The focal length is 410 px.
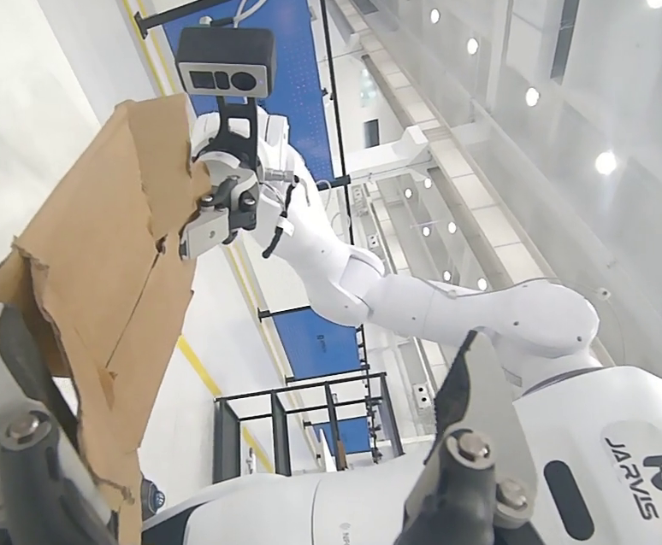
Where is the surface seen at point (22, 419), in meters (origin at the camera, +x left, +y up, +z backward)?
(0.061, -0.029, -0.069)

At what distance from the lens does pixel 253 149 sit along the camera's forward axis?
375 mm

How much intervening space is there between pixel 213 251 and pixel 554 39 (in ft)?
13.624

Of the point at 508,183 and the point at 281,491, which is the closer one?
the point at 281,491

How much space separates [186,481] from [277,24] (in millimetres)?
2754

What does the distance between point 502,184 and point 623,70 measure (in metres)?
1.871

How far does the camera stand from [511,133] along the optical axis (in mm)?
5551

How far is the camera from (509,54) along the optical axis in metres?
5.245

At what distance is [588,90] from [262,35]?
5055 mm

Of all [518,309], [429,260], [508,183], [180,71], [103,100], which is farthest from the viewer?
[429,260]

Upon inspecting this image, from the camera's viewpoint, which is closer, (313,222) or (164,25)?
(313,222)

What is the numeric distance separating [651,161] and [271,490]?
4.651 m

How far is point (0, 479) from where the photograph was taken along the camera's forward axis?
59 millimetres

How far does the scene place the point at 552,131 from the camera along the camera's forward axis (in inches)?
194.26

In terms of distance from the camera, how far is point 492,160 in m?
5.841

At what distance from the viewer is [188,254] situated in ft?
0.848

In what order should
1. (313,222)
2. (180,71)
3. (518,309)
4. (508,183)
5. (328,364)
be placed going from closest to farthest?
(180,71)
(313,222)
(518,309)
(328,364)
(508,183)

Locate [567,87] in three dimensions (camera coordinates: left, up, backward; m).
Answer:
(-2.337, 1.833, -4.608)

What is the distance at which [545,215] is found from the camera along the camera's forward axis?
5202 mm

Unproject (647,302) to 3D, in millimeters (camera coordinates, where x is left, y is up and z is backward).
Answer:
(-2983, -294, -4279)

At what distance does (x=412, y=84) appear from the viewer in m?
6.823

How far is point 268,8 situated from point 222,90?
9.083 feet

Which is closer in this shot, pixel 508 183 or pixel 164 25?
pixel 164 25
